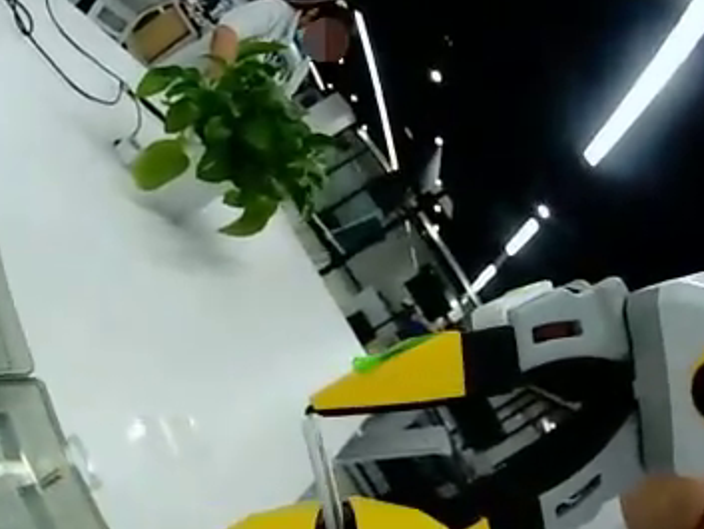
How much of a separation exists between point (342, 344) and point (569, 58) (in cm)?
280.5

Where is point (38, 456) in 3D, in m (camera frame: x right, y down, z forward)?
(-0.190, 0.110, 0.182)

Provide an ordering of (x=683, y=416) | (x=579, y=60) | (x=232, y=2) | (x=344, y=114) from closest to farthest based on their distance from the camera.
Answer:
(x=683, y=416)
(x=579, y=60)
(x=232, y=2)
(x=344, y=114)

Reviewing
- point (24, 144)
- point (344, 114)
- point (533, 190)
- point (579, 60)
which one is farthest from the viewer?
point (344, 114)

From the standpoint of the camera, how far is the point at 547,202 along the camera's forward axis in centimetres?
390.8

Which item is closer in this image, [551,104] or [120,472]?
[120,472]

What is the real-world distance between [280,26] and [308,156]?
1133 mm

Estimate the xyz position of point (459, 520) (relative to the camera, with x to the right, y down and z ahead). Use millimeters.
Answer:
(36, 80, 113)

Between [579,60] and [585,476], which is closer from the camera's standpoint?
[585,476]

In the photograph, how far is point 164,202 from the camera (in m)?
0.620

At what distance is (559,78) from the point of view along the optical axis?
284.9cm

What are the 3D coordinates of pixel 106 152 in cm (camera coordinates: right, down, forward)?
(-37.2, -18.4, 55.4)

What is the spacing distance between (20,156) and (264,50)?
0.427m

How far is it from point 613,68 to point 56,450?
3.323 m

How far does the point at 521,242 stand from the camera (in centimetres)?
456.6

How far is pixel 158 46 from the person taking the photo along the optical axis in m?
3.693

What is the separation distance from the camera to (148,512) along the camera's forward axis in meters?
0.258

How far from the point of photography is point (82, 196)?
43.3 cm

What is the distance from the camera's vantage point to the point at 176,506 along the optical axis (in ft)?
0.952

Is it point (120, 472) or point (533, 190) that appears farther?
point (533, 190)

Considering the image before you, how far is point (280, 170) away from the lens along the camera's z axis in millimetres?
619

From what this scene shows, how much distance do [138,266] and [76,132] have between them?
0.235 metres

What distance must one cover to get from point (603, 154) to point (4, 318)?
9.856ft
